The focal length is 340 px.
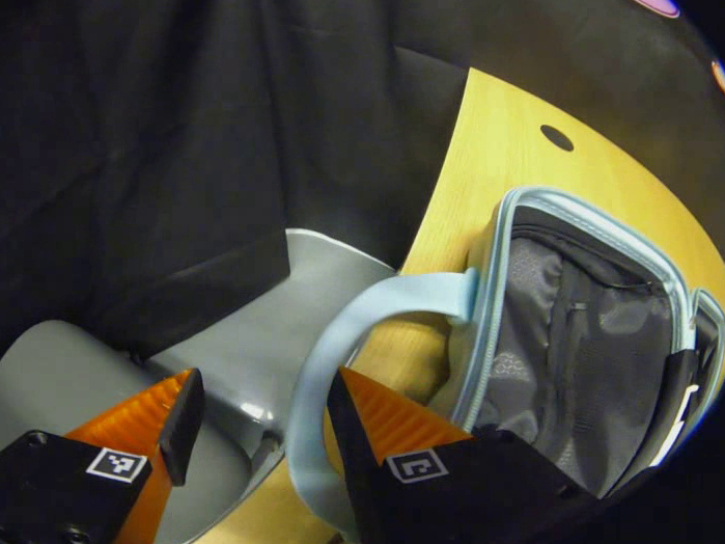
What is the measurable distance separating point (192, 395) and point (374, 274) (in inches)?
36.96

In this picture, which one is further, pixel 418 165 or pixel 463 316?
pixel 418 165

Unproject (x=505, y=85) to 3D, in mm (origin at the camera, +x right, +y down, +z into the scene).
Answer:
(273, -336, 448)

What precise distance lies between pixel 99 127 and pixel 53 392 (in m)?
0.45

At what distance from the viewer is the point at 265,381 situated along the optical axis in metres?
0.83

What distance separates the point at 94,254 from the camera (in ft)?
1.38

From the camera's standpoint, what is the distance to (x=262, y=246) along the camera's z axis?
0.79m

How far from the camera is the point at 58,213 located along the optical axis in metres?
0.32

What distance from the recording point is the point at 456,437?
9.2cm

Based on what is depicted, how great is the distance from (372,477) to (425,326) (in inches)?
5.61

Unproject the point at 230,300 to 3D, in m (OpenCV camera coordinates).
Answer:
(-0.343, 0.091, 0.823)

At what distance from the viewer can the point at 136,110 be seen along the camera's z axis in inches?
13.23

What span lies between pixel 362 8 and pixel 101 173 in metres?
0.52

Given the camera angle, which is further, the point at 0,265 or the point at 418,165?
the point at 418,165

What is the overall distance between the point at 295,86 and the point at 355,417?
64.7 cm

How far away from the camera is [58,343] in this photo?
0.32 m

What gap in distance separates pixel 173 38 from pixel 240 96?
0.575ft

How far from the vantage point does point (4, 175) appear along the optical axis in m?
0.21

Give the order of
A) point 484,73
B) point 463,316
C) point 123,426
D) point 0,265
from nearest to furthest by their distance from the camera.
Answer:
1. point 123,426
2. point 463,316
3. point 0,265
4. point 484,73

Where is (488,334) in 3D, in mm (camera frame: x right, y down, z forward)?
(60, 33, 146)

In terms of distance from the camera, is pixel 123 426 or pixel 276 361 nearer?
pixel 123 426

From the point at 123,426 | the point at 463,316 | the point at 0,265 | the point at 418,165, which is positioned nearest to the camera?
the point at 123,426

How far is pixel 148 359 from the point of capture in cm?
74.5
